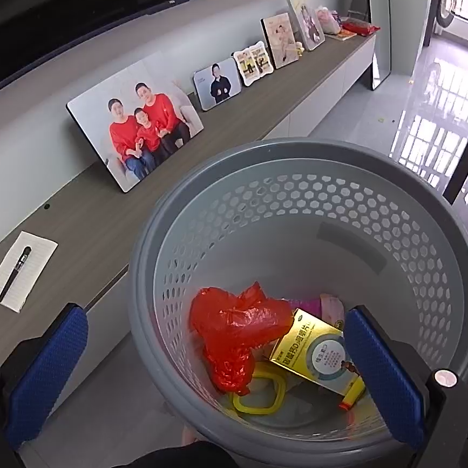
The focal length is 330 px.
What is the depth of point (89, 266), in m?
0.611
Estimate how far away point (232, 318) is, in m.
0.277
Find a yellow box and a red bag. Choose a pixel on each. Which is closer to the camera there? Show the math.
Yellow box: at (313, 352), depth ≈ 31.8 cm
Red bag: at (232, 325), depth ≈ 27.6 cm
Depths: 27.6 < 31.8
Closer to the camera: red bag
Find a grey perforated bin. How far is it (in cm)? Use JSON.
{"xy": [307, 218], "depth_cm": 34.7}
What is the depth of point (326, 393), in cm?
35.8
